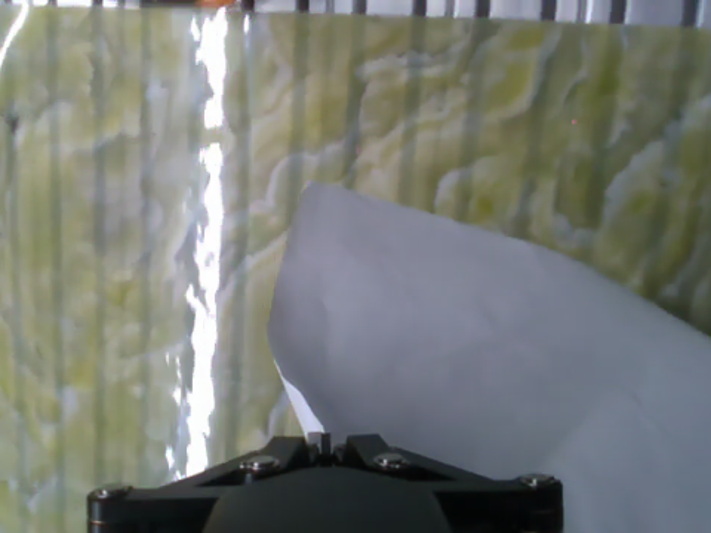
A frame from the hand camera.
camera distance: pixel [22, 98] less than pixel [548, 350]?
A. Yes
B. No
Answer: B. No
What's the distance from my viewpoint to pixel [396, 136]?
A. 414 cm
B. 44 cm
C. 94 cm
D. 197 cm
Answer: B. 44 cm
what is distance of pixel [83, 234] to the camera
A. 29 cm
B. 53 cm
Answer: B. 53 cm
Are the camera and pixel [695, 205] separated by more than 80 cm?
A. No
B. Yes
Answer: A. No
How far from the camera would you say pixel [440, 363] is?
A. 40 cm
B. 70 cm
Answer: A. 40 cm
